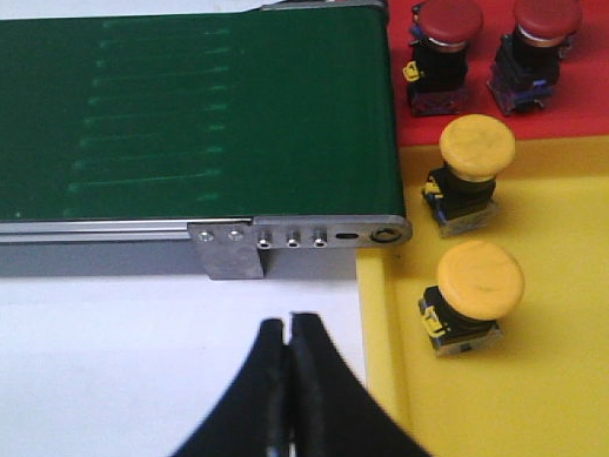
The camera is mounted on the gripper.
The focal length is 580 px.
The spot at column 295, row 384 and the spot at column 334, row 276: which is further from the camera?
The spot at column 334, row 276 is further.
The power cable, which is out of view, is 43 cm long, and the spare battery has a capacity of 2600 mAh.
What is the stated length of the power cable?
The stated length of the power cable is 43 cm.
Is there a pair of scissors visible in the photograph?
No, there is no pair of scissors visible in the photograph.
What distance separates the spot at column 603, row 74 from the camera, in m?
Its depth is about 0.41m.
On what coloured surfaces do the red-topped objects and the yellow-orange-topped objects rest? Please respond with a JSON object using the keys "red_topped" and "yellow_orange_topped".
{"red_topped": "red surface", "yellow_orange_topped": "yellow surface"}
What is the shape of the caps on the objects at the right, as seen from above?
Round and disc-like
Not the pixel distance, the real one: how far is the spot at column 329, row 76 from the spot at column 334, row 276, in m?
About 0.12m, straight-line.
